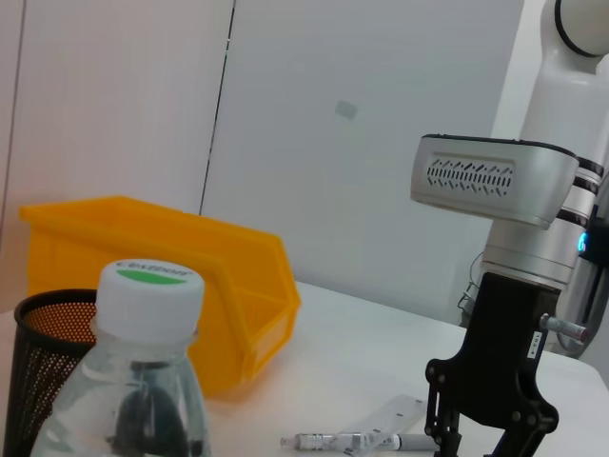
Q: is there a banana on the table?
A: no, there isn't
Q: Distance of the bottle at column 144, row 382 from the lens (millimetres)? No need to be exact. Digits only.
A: 180
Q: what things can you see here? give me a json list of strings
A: ["clear bottle with a white cap", "yellow bin", "black mesh cup", "clear syringe-like tube", "white and black robot arm", "white table"]
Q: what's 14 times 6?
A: 84
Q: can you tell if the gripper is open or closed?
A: can't tell, its fingertips are cut off at the bottom
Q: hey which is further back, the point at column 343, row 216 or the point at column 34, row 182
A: point at column 343, row 216
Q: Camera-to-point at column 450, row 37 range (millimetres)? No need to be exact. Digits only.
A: 798
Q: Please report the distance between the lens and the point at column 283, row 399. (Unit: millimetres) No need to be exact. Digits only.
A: 500
